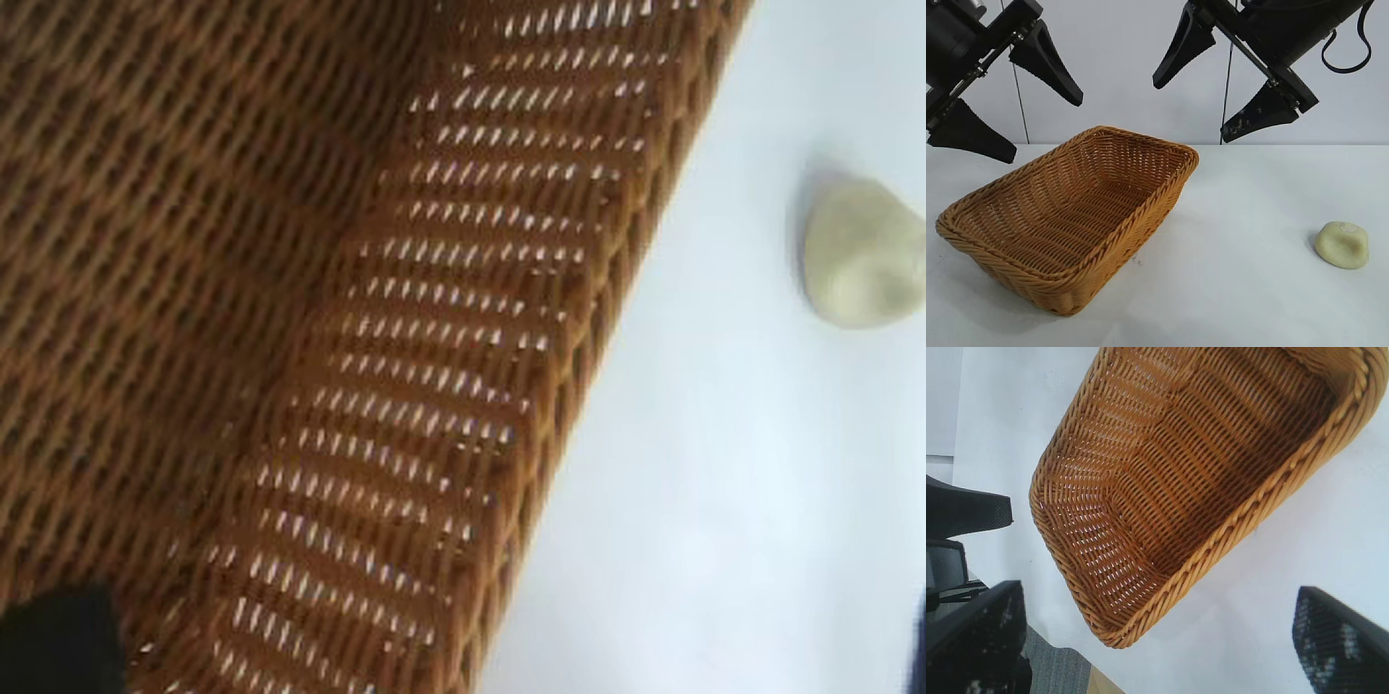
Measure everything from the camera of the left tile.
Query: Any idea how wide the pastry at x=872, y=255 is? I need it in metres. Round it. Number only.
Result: 0.05
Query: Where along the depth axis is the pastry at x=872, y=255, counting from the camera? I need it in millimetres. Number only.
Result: 434
